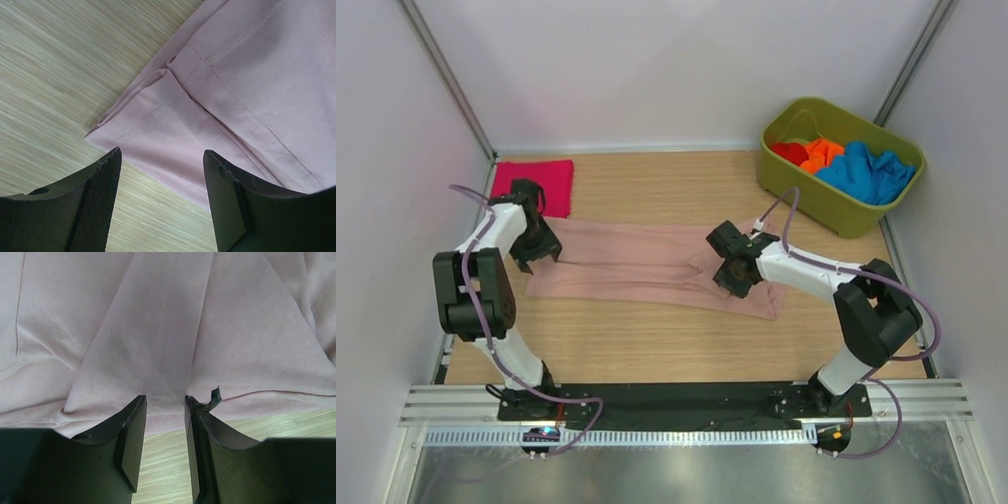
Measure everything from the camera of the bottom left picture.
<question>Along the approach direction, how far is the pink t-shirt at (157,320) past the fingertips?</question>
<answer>About 4.1 centimetres.</answer>
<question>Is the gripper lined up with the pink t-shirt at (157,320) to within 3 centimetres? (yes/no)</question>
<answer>no</answer>
